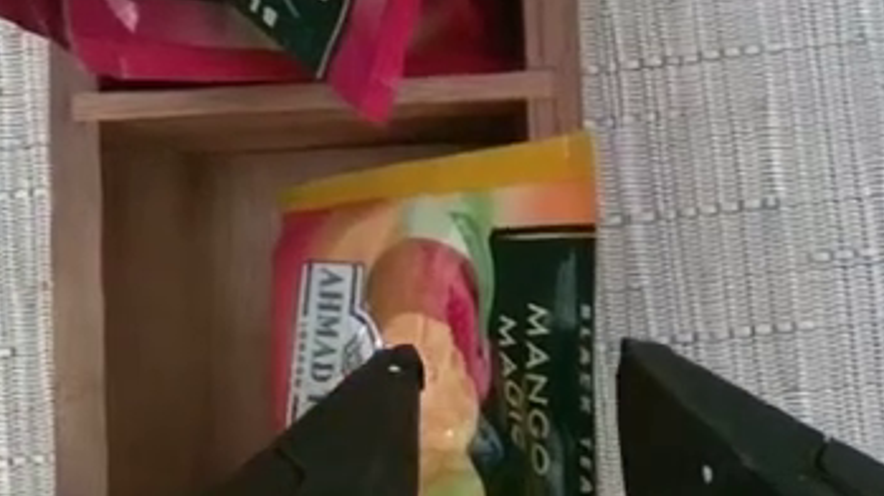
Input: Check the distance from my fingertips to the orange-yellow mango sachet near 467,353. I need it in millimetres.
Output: 6
